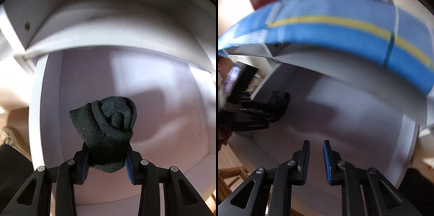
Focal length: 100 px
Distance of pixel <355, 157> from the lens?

About 24.2 centimeters.

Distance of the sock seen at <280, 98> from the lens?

About 21.2 centimeters.

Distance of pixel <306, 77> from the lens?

About 35.3 centimeters.

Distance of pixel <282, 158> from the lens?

About 23.9 centimeters.

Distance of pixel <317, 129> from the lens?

About 27.8 centimeters.

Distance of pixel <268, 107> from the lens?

About 20.0 centimeters.

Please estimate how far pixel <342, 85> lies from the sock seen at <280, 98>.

Best guess: 20.7 centimeters.

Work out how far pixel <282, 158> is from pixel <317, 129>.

It's about 13.2 centimeters.

